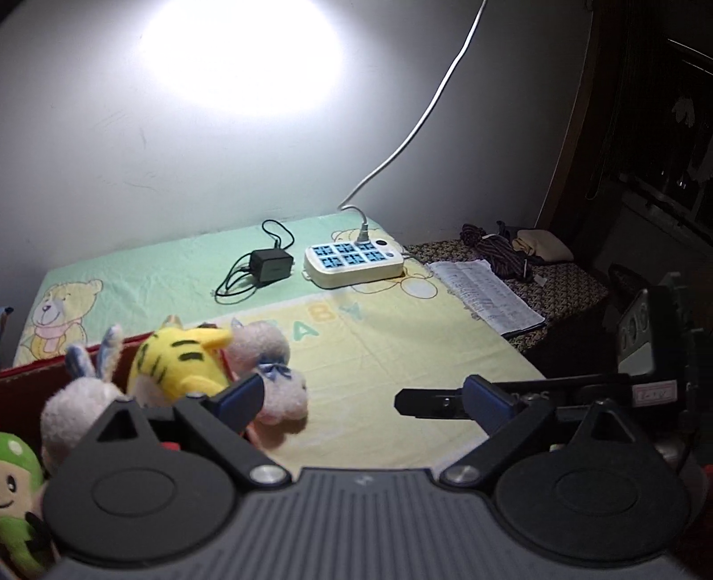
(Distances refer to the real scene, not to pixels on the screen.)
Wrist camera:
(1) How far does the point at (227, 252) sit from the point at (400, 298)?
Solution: 13.2 inches.
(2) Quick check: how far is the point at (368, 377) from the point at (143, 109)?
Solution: 23.0 inches.
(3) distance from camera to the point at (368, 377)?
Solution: 16.0 inches.
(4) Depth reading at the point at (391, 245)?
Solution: 26.7 inches.
